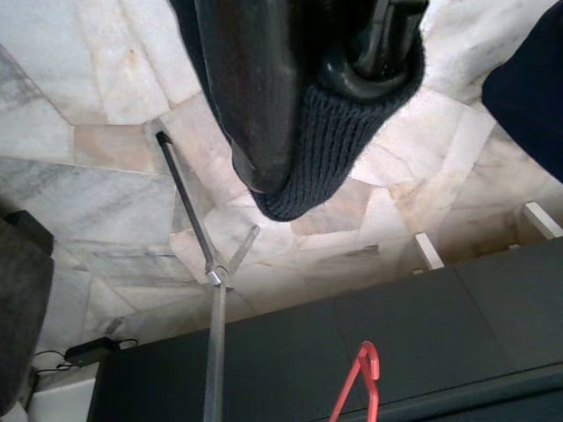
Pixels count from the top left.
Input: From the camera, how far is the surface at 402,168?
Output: That's 1.00 m.
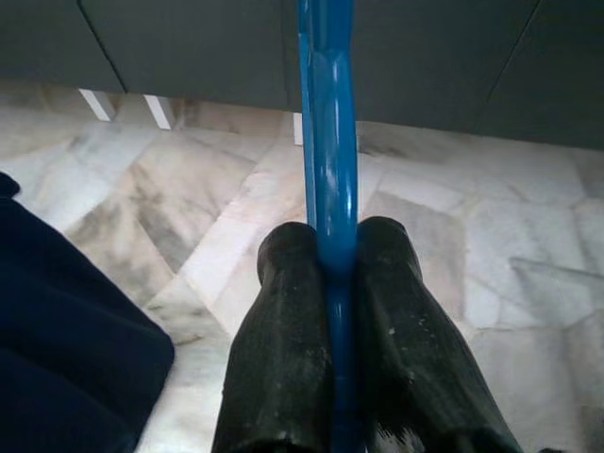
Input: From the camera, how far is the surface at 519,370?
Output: That's 0.72 m.
